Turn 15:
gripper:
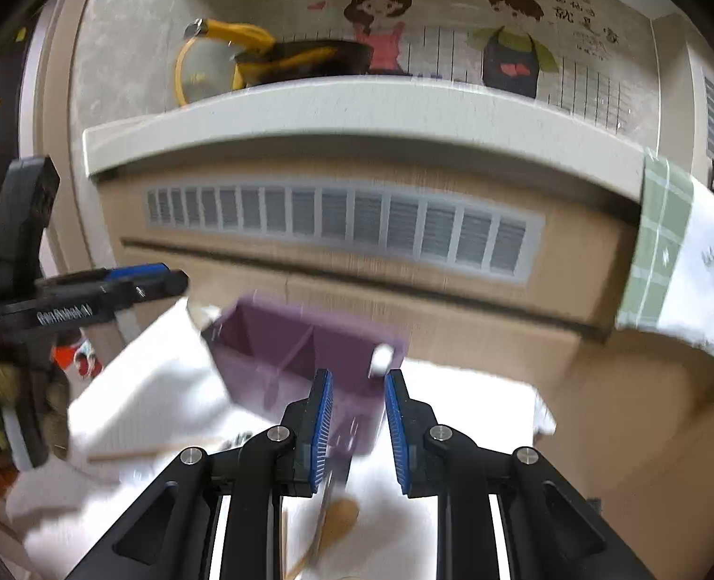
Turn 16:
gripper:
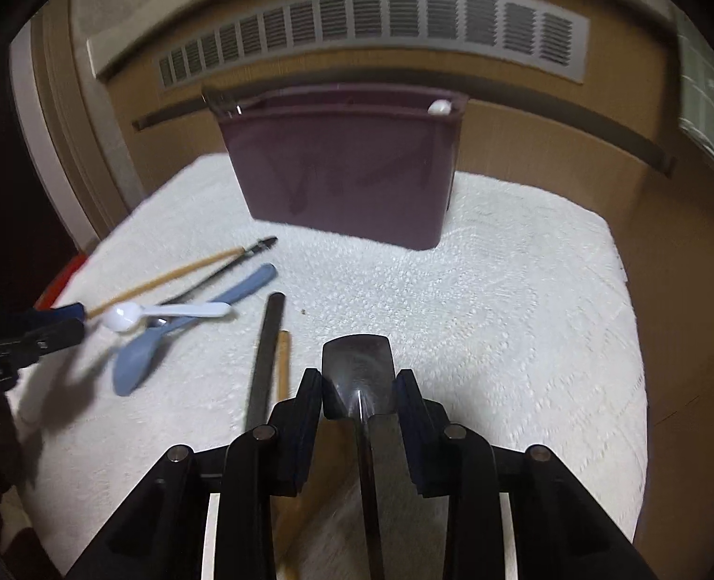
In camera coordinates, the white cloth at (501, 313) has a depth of 6.7 inches.
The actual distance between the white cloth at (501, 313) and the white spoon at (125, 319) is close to 11.5 inches.
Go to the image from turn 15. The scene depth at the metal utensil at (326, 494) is 8.7 inches.
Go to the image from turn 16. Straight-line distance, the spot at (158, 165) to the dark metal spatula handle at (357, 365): 24.2 inches.
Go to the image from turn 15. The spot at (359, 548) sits 6.9 inches from the camera.
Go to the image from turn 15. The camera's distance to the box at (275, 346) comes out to 12.4 inches.
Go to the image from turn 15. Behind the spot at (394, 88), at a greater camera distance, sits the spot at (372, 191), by 3.1 inches.
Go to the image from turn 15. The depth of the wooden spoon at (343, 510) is 8.1 inches.
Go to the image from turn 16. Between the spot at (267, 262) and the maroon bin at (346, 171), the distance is 3.6 inches.
